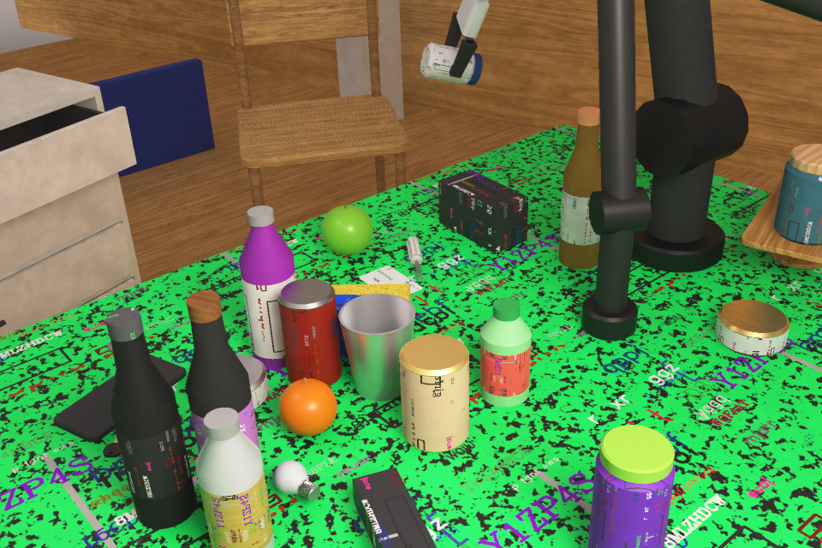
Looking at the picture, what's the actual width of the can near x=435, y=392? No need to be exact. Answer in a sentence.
Measured across, the can near x=435, y=392 comes to 3 inches.

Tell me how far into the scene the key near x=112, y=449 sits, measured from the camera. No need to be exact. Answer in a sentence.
Relative to the camera, the key near x=112, y=449 sits at a depth of 39 inches.

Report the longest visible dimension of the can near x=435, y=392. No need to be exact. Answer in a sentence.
The estimated length of the can near x=435, y=392 is 5 inches.

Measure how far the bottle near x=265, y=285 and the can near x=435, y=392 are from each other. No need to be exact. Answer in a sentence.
From the bottle near x=265, y=285 to the can near x=435, y=392 it is 10 inches.

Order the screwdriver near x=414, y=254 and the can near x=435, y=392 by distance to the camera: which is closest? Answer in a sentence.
The nearer to the camera, of the screwdriver near x=414, y=254 and the can near x=435, y=392, is the can.

